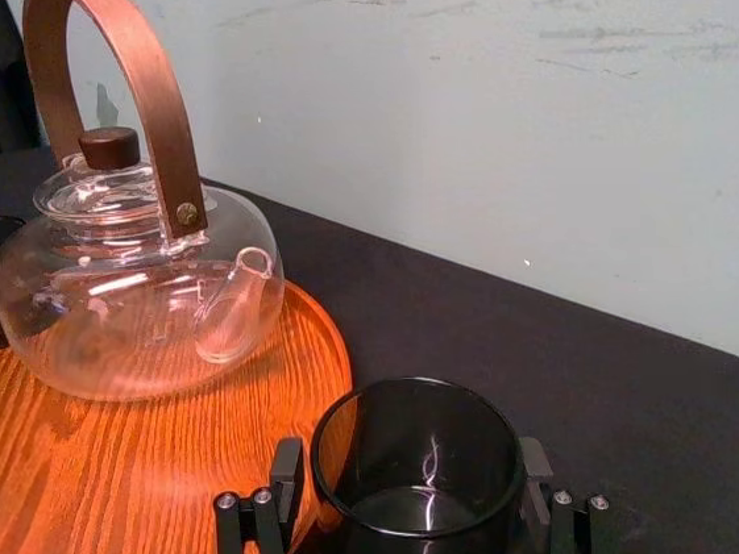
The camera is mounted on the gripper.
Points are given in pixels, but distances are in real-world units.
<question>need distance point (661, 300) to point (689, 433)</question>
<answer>4.0in</answer>
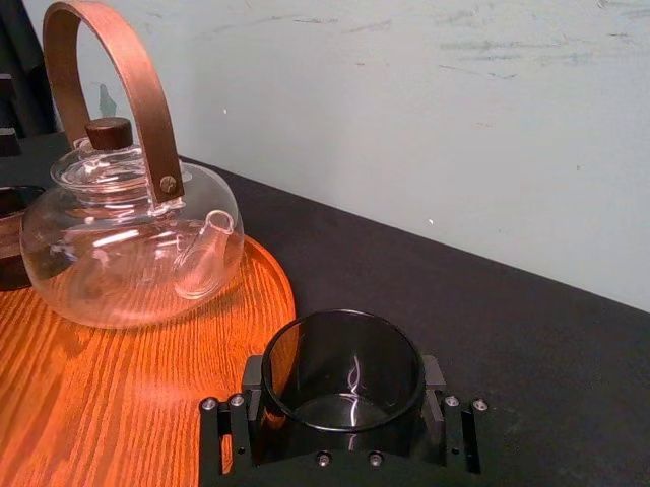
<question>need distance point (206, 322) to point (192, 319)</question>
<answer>0.5in</answer>
